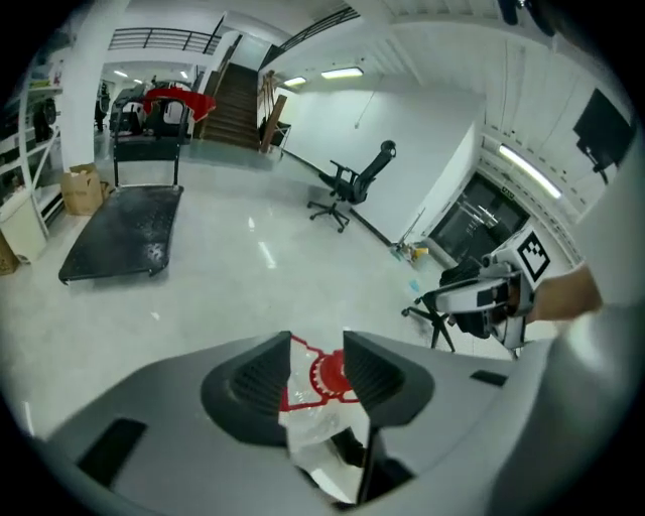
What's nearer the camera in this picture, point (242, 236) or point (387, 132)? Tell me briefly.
Point (242, 236), I think.
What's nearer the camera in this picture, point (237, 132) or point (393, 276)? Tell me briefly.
Point (393, 276), I think.
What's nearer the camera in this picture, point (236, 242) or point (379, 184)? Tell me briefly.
Point (236, 242), I think.
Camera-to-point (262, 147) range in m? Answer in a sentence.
The camera is 2.64 metres from point (262, 147).
